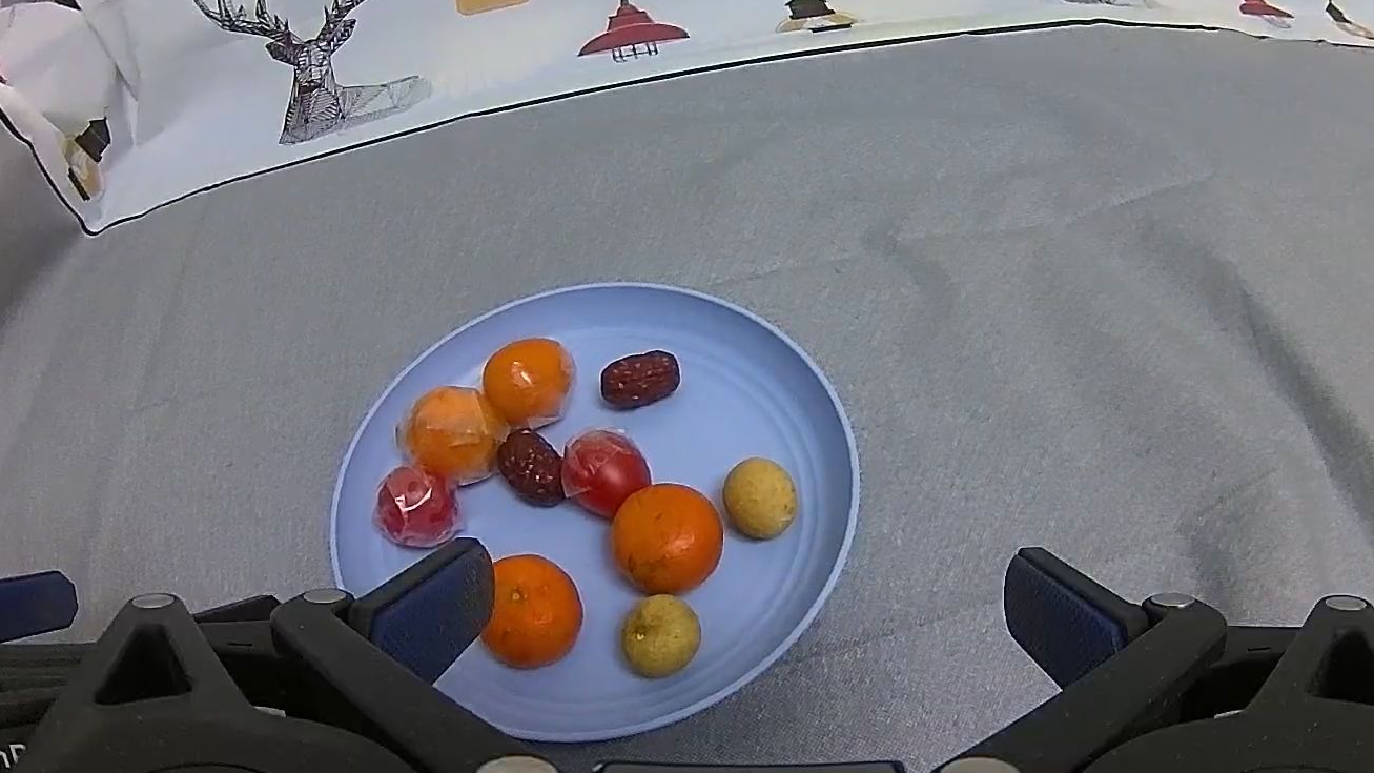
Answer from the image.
Does the smooth orange fruit at x=667, y=530 measure less than 0.018 meters in width? Yes or no?
no
Does the small yellow speckled round fruit at x=760, y=496 measure under 0.01 meters across? Yes or no?
no
Is the blue plate at x=755, y=397 down or up from the smooth orange fruit at x=667, y=530, going by the image?
up
